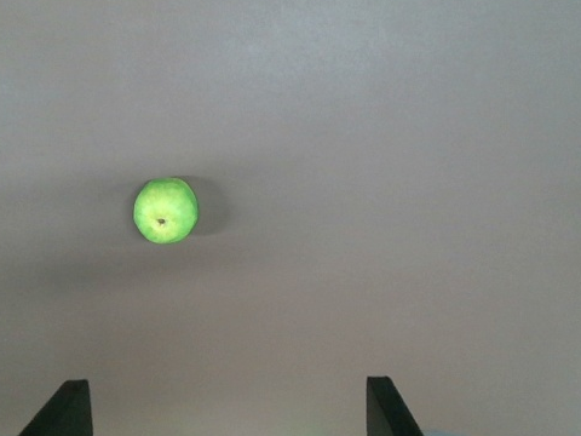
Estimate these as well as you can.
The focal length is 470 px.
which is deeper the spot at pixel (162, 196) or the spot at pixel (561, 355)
the spot at pixel (561, 355)
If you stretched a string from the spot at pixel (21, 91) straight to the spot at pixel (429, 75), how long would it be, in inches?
roughly 19.7 in
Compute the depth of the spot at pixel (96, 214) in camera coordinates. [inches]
roughly 23.3 in
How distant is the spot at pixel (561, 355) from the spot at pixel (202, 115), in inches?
roughly 24.5 in
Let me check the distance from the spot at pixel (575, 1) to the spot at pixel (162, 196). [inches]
roughly 21.7 in
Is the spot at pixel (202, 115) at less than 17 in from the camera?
no
